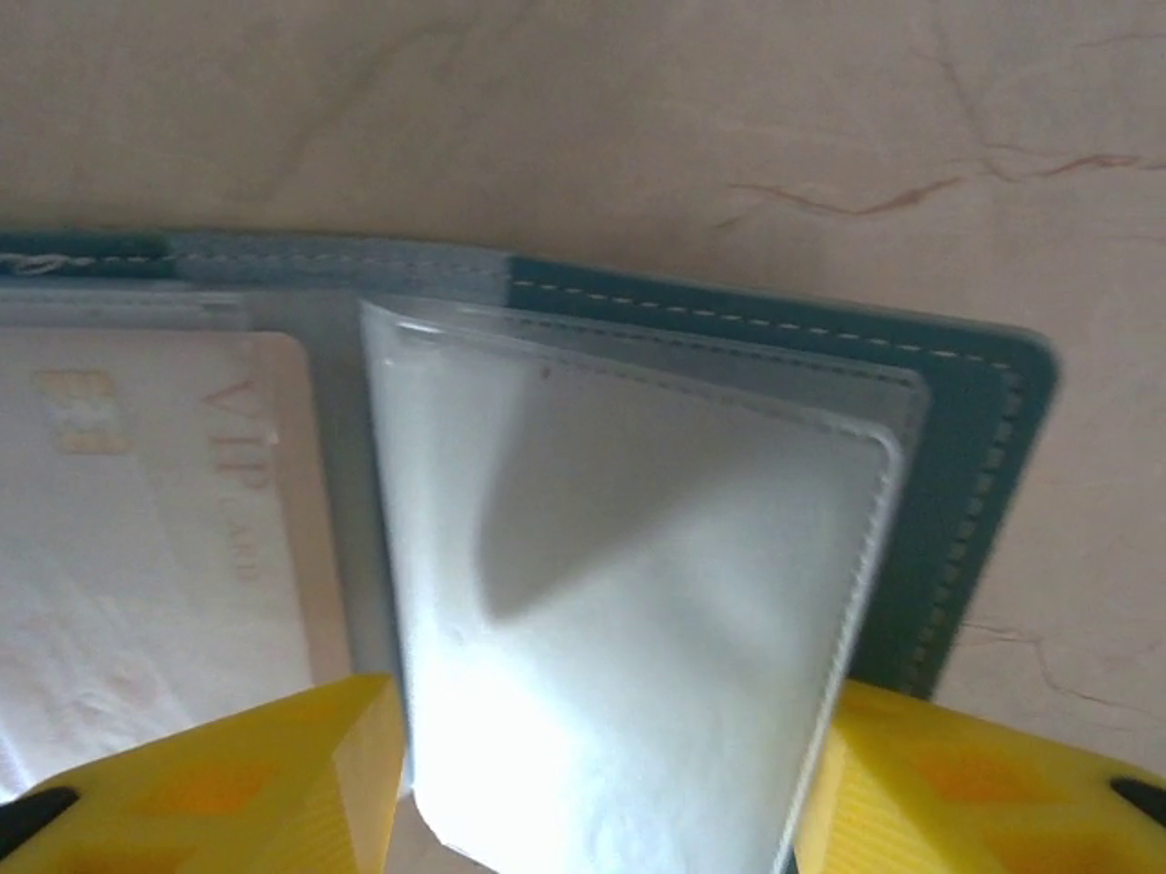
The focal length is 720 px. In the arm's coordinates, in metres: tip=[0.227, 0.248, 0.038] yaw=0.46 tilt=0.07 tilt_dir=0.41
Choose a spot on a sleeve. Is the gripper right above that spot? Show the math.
Sleeve: pixel (638, 619)
Going straight down, the gripper lands at: (585, 709)
Error right in the image ≈ 0.007 m
Error up in the image ≈ 0.016 m
Image right, in the arm's axes = (cos(yaw), sin(yaw)) = (cos(0.46), sin(0.46)) = (0.896, 0.444)
Image up, in the arm's axes = (-sin(yaw), cos(yaw)) = (-0.444, 0.896)
Move = error right * image right + error up * image up = 0.007 * (0.896, 0.444) + 0.016 * (-0.444, 0.896) = (-0.001, 0.017) m
Target = tip + move = (0.227, 0.248) + (-0.001, 0.017) = (0.226, 0.265) m
Distance to move = sqrt((-0.001)^2 + 0.017^2) = 0.017 m
Lined up (within 0.02 m)? 0.017 < 0.02, so yes
